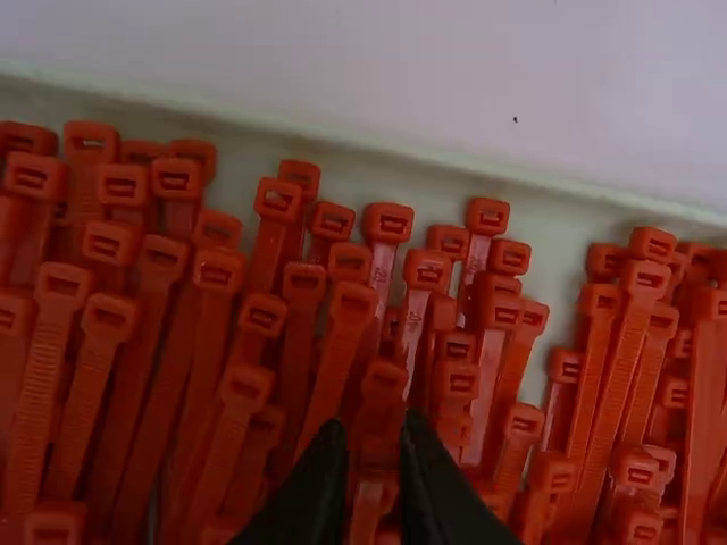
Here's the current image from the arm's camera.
From the viewpoint of this photo, the heads near (387, 223) is 9.8 cm away.
The range from the camera to the spot at (434, 158) is 10.0 cm.
Between the spot at (327, 191) and the spot at (483, 483), the greater distance from the camera belongs to the spot at (327, 191).
From the lens, the spot at (311, 181) is about 9.8 cm away.
The distance between the lens and the spot at (350, 416) is 10.1 cm.
